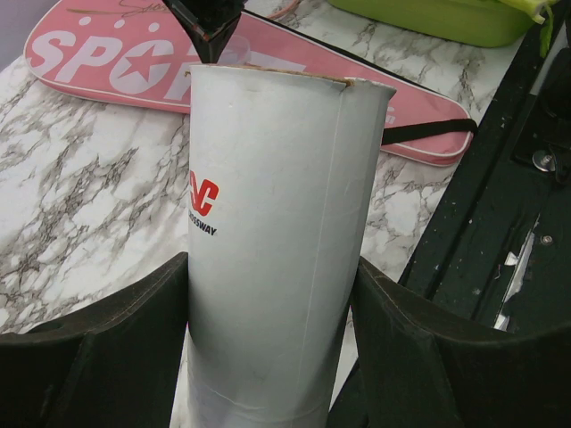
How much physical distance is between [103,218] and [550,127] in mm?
554

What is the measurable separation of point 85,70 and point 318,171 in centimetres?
55.8

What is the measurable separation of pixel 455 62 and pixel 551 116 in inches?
5.61

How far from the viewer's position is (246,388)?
0.383 ft

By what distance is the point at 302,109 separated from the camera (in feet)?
0.283

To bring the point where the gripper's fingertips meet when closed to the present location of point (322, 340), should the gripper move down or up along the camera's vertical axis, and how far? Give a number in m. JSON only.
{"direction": "down", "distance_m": 0.022}

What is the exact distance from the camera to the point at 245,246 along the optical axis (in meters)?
0.100

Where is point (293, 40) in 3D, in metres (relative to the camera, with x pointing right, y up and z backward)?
(0.009, 0.249, -0.487)

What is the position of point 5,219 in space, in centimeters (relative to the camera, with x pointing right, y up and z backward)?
(-36.7, -0.2, -44.9)

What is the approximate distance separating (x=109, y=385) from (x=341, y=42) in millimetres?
550

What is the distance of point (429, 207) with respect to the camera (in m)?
0.395

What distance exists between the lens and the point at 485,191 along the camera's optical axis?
1.305 feet

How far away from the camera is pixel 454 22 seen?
465 mm

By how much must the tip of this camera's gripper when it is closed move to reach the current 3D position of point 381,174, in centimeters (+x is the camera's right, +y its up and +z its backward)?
(11.9, 7.2, -27.0)

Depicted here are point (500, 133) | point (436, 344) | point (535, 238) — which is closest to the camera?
point (436, 344)

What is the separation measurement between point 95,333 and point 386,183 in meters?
0.383

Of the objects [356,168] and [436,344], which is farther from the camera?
[356,168]

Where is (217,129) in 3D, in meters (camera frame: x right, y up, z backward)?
(-0.019, 0.024, -0.096)

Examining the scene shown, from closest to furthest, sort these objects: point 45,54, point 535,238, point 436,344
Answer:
point 436,344, point 535,238, point 45,54

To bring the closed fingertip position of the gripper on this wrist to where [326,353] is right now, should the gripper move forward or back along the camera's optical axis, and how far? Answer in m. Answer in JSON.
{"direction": "back", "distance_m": 0.028}

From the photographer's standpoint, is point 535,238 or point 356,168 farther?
point 535,238

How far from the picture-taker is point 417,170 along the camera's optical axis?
41.6 cm

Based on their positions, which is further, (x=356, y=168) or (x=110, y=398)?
(x=356, y=168)

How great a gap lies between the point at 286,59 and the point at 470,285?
1.175 ft

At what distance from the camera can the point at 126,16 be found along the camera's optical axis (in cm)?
55.2

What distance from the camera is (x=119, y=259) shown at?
409 millimetres

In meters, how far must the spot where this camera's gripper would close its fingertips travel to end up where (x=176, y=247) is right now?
0.287
